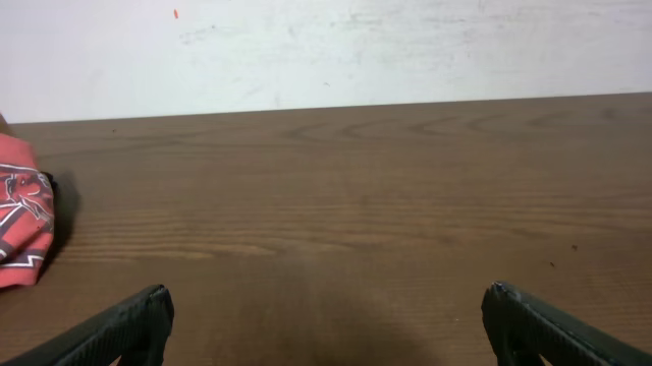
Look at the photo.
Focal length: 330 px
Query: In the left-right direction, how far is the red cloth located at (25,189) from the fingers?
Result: Something like 0.300 m to the left.
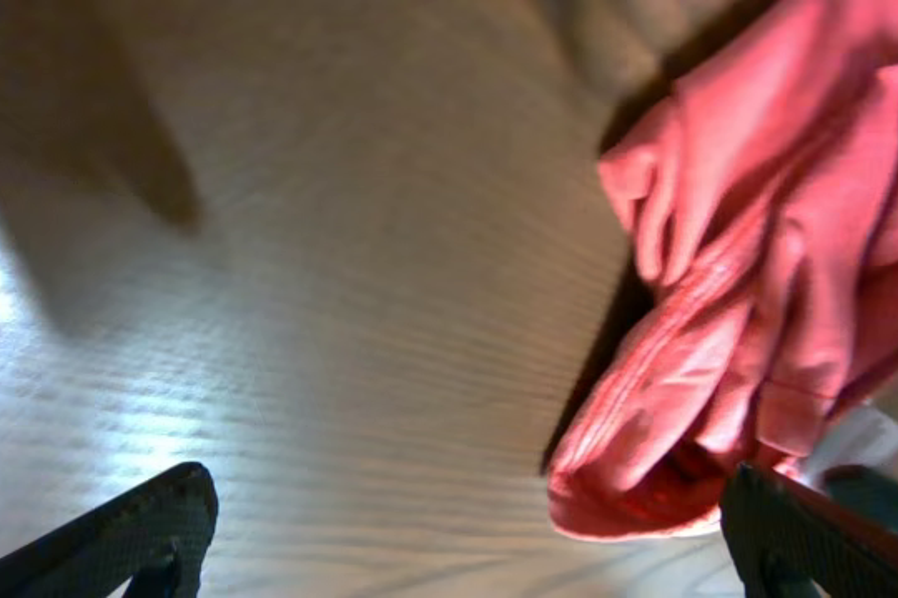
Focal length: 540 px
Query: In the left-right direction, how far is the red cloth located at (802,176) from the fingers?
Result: Something like 0.098 m to the right.
